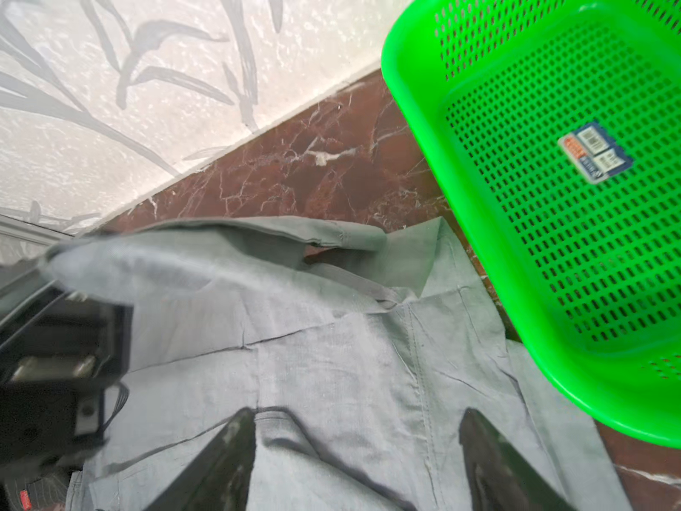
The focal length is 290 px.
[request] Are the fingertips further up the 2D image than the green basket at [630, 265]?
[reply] No
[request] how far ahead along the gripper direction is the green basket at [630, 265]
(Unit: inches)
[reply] 5.6
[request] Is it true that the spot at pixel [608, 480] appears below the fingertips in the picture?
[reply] Yes
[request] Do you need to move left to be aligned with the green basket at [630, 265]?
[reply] No
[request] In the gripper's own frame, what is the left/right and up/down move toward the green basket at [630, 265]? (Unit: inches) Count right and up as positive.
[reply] (8.9, -0.9)
